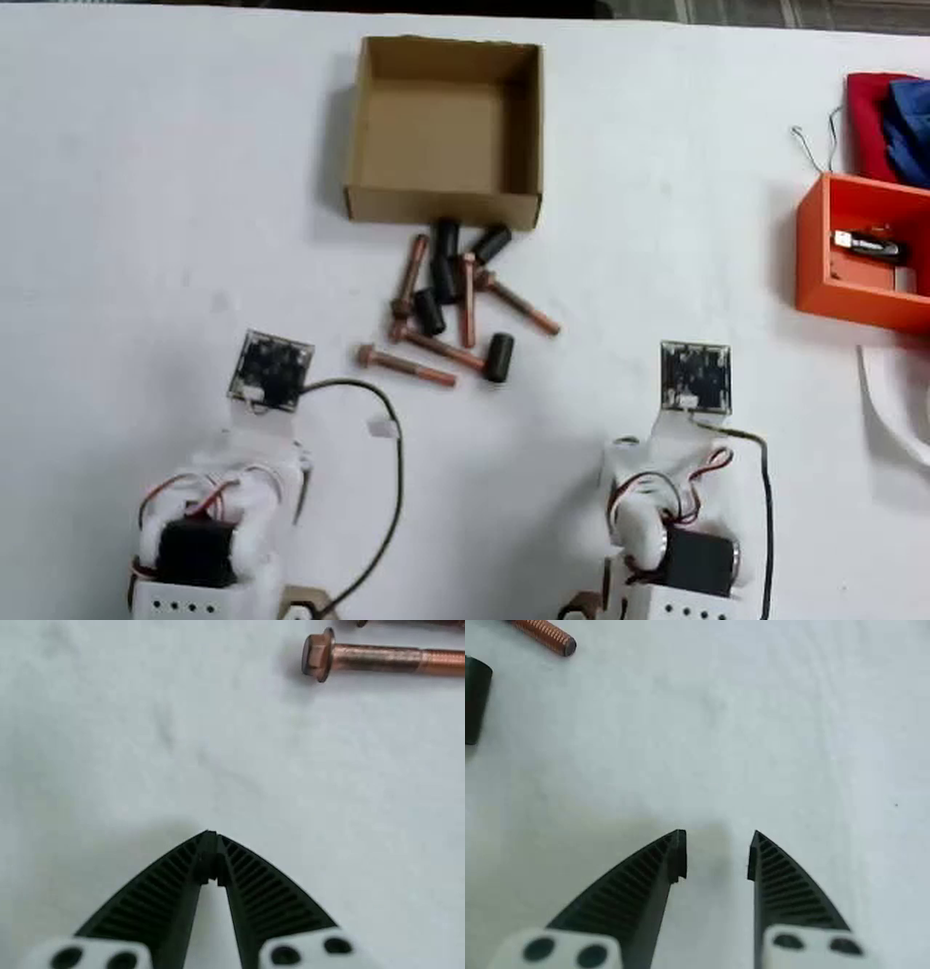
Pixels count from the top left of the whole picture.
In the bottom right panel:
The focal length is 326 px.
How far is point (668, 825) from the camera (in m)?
0.142
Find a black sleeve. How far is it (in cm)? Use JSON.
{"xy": [476, 699], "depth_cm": 14.2}
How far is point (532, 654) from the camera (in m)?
0.149
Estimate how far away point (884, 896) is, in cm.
14.0
